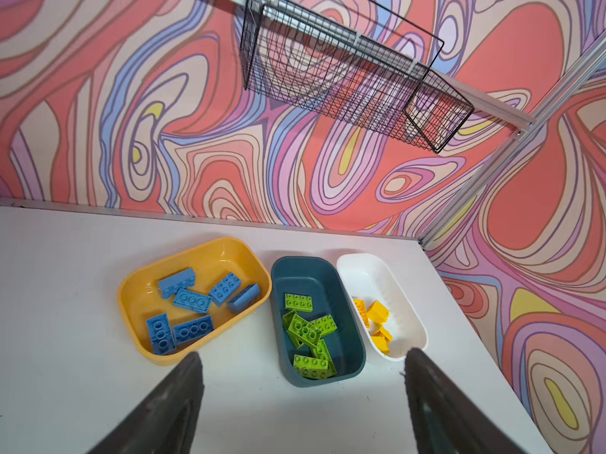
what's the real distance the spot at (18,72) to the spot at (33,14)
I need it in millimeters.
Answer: 94 millimeters
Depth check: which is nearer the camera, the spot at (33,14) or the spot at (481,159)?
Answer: The spot at (33,14)
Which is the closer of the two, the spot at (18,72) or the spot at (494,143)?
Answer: The spot at (18,72)
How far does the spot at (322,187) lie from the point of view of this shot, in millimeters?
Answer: 711 millimeters
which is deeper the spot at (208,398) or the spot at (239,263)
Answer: The spot at (239,263)
